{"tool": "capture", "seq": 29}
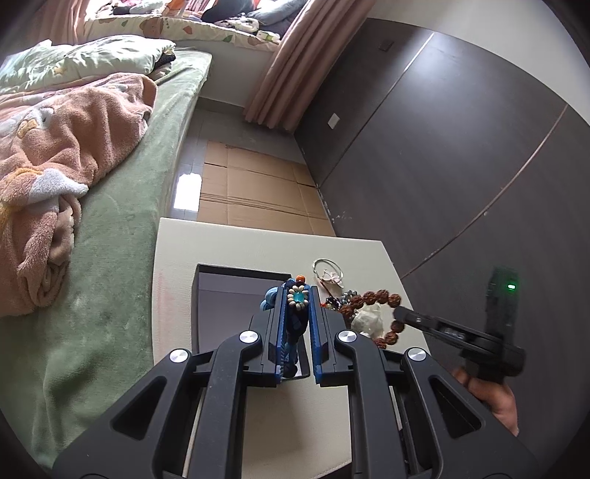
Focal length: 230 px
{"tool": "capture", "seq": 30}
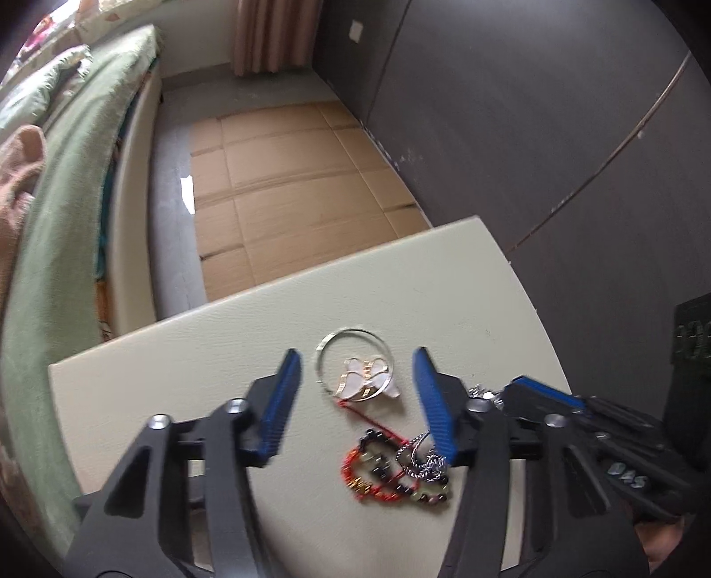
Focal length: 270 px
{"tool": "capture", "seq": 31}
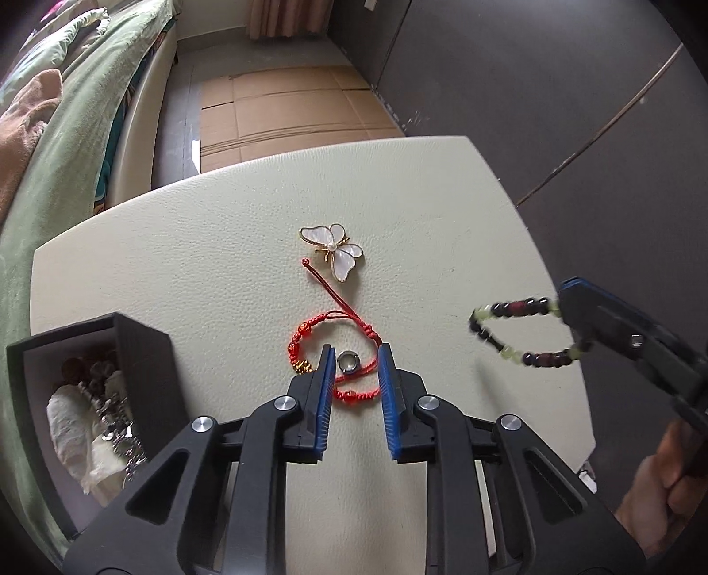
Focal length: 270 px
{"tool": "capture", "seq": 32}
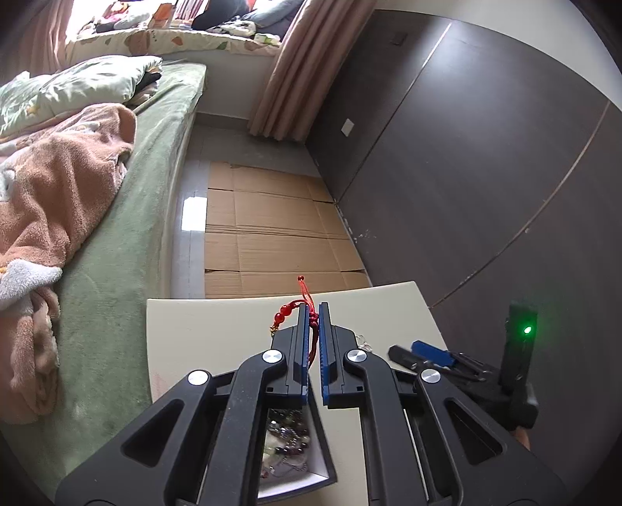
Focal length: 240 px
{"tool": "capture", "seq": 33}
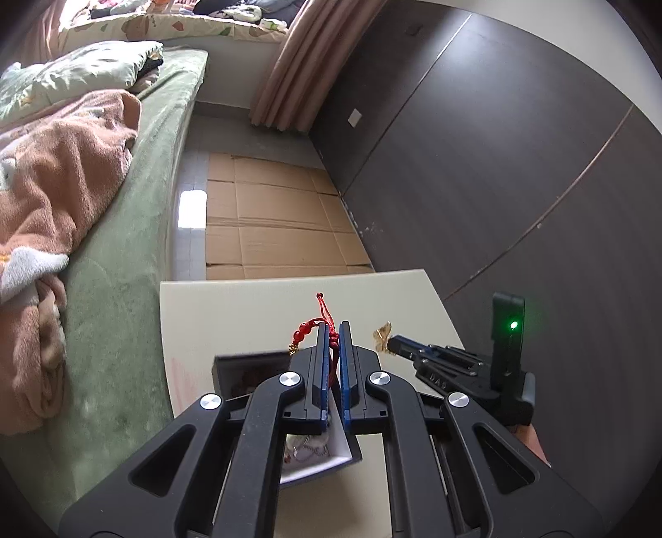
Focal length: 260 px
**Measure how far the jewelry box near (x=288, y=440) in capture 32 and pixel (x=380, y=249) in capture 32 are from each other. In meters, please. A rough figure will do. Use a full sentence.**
In the real scene, the jewelry box near (x=288, y=440) in capture 32 and pixel (x=380, y=249) in capture 32 are separated by 0.92 m, point to point.

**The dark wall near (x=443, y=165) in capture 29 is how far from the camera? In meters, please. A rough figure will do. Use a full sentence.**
The distance between the camera and the dark wall near (x=443, y=165) in capture 29 comes out to 0.68 m.

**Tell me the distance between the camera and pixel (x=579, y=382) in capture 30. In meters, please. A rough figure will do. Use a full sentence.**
The range from the camera to pixel (x=579, y=382) in capture 30 is 0.48 m.

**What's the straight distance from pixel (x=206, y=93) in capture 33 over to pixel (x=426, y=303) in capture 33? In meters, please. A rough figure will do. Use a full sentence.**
Going straight from pixel (x=206, y=93) in capture 33 to pixel (x=426, y=303) in capture 33 covers 1.62 m.

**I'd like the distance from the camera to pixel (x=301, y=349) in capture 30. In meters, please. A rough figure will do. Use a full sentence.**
Along the camera's viewing axis, pixel (x=301, y=349) in capture 30 is 0.18 m out.

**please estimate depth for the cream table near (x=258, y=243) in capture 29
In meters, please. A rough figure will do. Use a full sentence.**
In camera coordinates, the cream table near (x=258, y=243) in capture 29 has a depth of 0.33 m.

